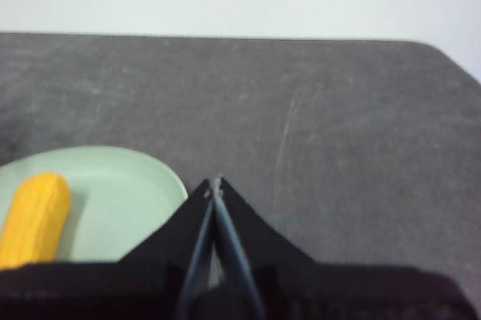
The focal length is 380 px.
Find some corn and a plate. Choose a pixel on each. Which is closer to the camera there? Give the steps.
Corn: pixel (41, 202), depth: about 29.3 cm
Plate: pixel (125, 192), depth: about 35.5 cm
Compare the depths: 29.3 < 35.5
Closer to the camera: corn
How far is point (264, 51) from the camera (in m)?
0.713
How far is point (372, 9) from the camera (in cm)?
73.1
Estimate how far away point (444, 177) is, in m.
0.380
